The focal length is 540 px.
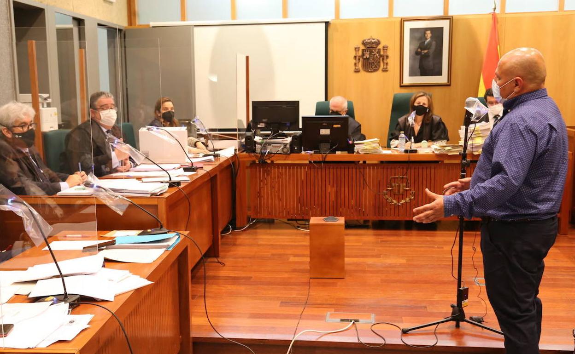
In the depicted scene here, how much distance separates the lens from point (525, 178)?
2.10 metres

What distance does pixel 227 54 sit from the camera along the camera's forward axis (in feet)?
21.0

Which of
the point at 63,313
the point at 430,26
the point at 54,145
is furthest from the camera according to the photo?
the point at 430,26

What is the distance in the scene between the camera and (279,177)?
4789 millimetres

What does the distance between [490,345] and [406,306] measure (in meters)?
0.56

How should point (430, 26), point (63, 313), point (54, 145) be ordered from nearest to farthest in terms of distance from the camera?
point (63, 313)
point (54, 145)
point (430, 26)

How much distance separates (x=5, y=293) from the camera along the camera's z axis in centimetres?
163

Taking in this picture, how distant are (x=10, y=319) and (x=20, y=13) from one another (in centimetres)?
417

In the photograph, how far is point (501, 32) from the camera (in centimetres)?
598

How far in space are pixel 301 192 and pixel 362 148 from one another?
656 mm

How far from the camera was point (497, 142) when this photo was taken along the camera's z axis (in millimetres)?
2098

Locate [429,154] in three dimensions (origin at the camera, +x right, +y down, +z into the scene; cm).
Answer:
(118, -19, 454)

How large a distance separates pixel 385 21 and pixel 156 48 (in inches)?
105

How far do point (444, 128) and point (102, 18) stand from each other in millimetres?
3799

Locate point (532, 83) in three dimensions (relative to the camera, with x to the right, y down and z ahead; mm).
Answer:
(960, -367, 2133)

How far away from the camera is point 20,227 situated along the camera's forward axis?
5.59 ft

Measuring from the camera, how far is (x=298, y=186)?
15.6 feet

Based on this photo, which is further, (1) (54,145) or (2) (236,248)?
(2) (236,248)

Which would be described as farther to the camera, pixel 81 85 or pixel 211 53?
pixel 211 53

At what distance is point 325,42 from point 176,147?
2.96 m

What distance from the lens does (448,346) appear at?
2559 millimetres

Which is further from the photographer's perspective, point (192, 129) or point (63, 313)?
point (192, 129)

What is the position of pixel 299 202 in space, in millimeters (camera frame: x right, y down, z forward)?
(103, 220, 4781)
